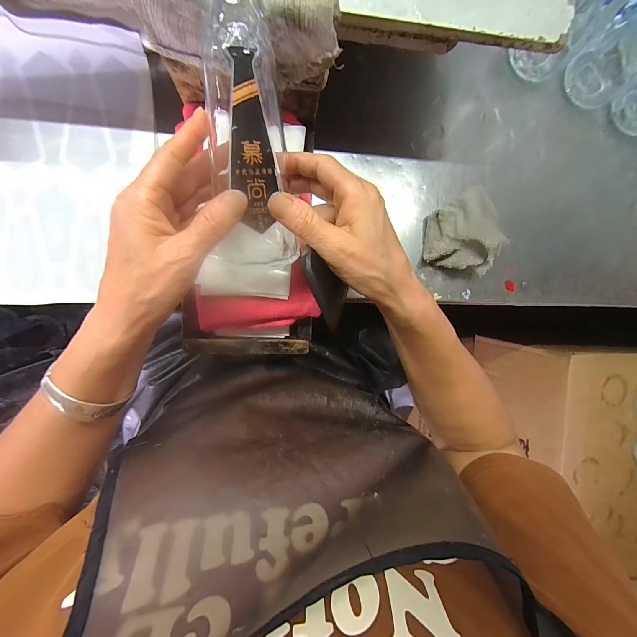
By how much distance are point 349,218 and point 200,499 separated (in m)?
0.199

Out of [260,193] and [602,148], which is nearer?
[260,193]

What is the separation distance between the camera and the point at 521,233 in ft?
1.183

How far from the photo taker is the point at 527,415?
1.701 feet

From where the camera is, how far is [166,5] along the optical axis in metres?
0.182

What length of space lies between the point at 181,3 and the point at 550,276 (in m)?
0.441

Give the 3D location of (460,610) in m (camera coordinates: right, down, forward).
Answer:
(0.070, 0.144, 0.147)

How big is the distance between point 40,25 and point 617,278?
2.250 ft

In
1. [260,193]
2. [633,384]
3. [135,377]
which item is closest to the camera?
[260,193]

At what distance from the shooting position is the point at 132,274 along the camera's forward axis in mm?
176

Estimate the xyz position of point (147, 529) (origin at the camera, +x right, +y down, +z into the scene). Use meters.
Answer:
(-0.090, 0.112, 0.158)

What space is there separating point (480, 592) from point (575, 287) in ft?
1.211

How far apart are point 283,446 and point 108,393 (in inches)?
5.17

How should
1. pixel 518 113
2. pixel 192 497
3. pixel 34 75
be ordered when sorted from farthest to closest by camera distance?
pixel 518 113
pixel 34 75
pixel 192 497

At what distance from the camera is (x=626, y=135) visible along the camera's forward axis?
0.363 m

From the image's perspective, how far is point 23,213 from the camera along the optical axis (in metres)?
0.293

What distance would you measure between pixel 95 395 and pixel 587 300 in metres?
0.529

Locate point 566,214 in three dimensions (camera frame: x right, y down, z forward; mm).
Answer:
(303, -127, 364)

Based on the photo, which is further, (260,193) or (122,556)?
(260,193)

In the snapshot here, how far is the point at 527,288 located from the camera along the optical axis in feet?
1.183

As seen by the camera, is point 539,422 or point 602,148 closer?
point 602,148

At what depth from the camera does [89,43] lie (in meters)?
0.286

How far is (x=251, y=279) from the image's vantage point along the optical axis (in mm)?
268
